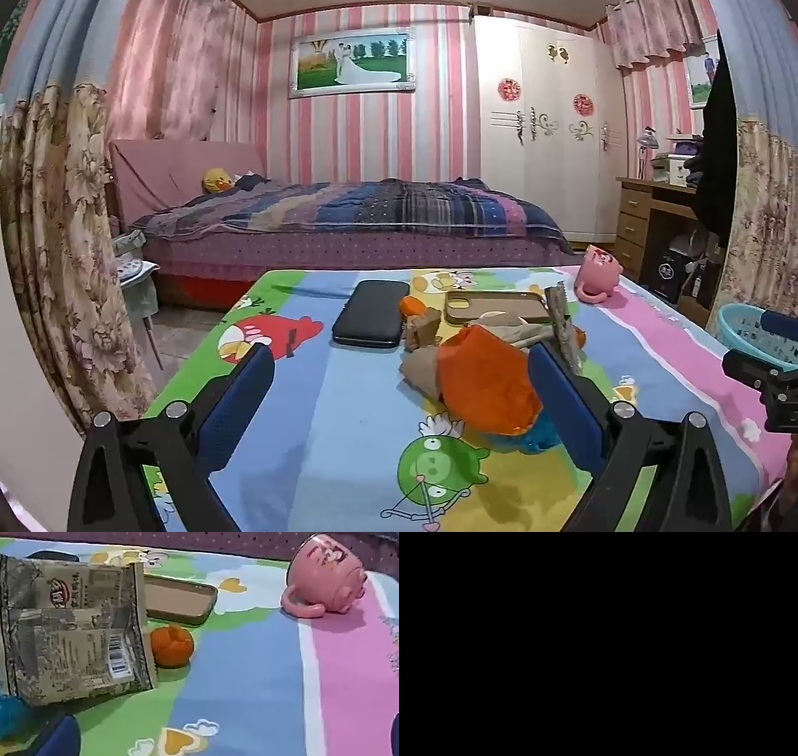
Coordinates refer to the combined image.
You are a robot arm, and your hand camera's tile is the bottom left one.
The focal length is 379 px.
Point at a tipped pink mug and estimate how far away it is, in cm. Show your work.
Pixel: (327, 582)
Opposite edges: (302, 619), (345, 546)
Size in the image = √((345 − 302)² + (619 − 546)²) = 85 px
True size ≈ 9.5 cm
Distance from the camera = focal length × true size / size in the image = 379 × 9.5 / 85 = 42.4 cm
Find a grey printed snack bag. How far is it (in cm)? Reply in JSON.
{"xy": [73, 628], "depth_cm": 23.9}
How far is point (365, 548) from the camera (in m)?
1.097
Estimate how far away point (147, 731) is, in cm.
24.0
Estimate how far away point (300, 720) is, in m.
0.262
